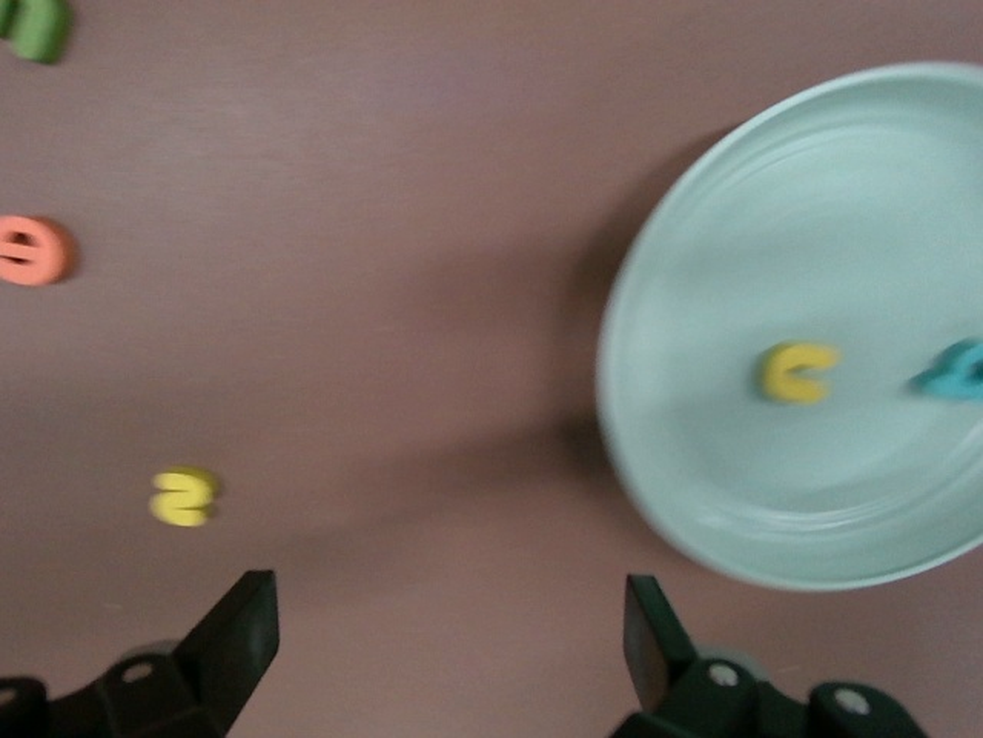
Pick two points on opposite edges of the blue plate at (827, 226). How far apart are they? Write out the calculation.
Actual size ≈ 19.0 cm
Edge pixels: (791, 99), (791, 588)
Apparent size = 588 - 99 = 489 px
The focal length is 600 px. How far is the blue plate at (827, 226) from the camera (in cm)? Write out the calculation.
Depth = focal length · actual size / apparent size = 600 · 19.0 / 489 = 23.3 cm
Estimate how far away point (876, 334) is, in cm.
23.8
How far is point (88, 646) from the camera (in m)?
0.280
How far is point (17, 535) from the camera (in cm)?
26.2
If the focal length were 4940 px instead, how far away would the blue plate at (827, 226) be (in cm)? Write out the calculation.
Depth = focal length · actual size / apparent size = 4940 · 19.0 / 489 = 191.9 cm
